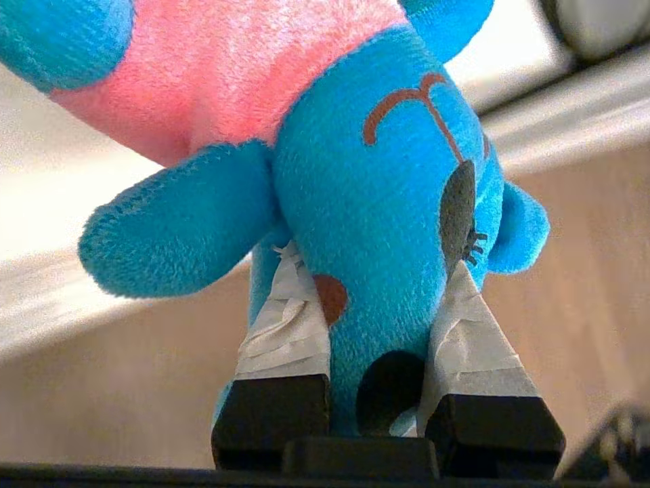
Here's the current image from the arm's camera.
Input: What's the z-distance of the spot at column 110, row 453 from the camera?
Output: 67.2 centimetres
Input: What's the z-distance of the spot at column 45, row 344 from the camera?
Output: 60.3 centimetres
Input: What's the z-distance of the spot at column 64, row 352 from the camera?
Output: 62.0 centimetres
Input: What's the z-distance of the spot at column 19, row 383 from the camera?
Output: 63.2 centimetres
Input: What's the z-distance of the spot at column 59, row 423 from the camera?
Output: 64.7 centimetres
